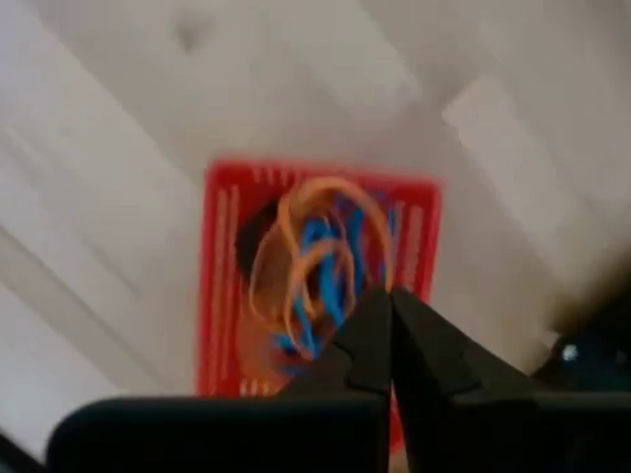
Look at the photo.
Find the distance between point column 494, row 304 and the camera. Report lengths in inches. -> Around 11.1 in.
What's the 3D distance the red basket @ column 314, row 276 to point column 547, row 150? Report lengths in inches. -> Around 6.8 in.
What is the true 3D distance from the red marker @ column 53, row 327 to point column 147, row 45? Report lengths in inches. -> I can't spot any red marker.
